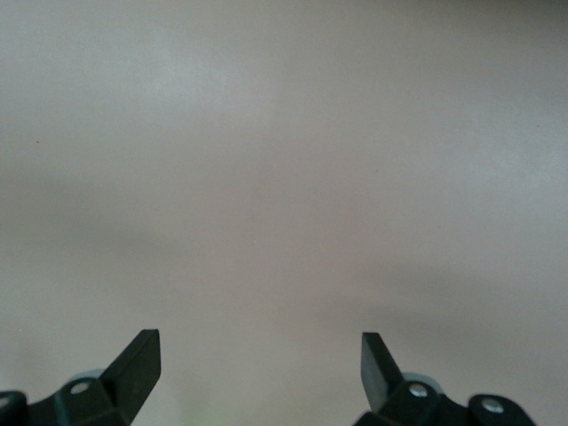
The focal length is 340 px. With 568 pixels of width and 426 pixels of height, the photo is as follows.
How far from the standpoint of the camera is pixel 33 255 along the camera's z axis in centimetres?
59.7

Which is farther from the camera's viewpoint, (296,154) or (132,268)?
(132,268)

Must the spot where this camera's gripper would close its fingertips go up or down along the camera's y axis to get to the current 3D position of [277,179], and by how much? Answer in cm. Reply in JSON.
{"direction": "up", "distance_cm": 11.3}

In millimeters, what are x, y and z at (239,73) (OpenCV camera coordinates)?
(-70, -211, 512)

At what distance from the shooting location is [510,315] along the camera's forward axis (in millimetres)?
535

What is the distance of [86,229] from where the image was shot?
0.579 meters

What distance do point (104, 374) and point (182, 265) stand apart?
18.61 inches

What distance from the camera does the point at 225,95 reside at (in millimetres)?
519

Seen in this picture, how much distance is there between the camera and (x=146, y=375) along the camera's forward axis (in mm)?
137

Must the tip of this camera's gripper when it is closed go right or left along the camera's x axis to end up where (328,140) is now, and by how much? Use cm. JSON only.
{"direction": "right", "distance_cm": 7.5}

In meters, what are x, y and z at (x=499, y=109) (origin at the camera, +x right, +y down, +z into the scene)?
(0.304, -0.150, 0.486)

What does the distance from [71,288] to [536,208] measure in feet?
2.525

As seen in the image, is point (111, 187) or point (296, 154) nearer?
point (296, 154)

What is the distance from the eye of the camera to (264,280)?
0.564 meters

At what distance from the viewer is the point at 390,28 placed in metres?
0.482

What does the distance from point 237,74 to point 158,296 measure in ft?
1.274

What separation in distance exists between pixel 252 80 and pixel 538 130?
420mm

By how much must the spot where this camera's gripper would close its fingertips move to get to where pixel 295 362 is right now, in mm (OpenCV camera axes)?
(26, 193, 421)

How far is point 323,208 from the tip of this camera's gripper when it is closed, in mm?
383

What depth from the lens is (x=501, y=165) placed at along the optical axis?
0.499 metres

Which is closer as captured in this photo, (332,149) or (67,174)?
(332,149)

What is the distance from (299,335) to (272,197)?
0.237m

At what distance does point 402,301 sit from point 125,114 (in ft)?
1.741

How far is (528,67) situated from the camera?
0.473 m

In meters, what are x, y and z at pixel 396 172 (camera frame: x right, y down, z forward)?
(0.165, -0.063, 0.515)
